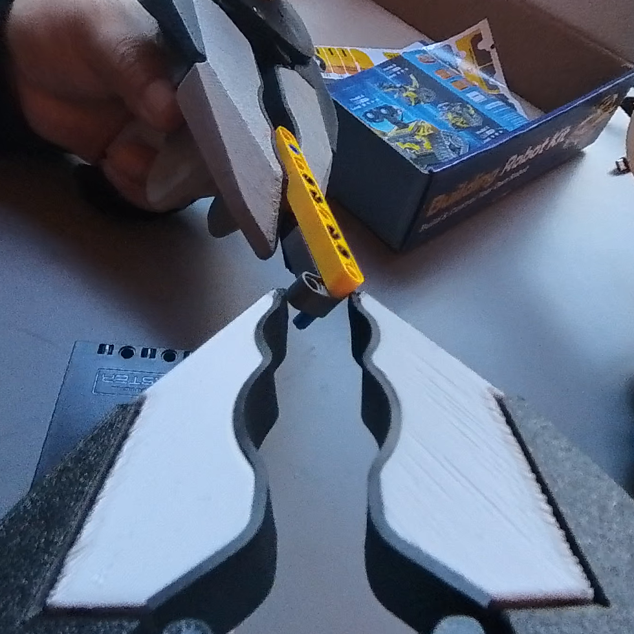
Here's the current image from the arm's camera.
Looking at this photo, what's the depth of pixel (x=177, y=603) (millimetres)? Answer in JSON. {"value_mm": 61}
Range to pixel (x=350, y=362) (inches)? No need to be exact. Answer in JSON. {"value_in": 10}
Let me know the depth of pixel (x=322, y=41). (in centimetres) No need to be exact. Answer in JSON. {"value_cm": 44}
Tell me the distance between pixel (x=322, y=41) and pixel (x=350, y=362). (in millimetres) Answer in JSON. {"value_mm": 315}
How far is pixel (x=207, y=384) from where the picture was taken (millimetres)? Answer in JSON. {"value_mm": 99}
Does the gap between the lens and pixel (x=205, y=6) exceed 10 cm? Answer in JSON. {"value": true}
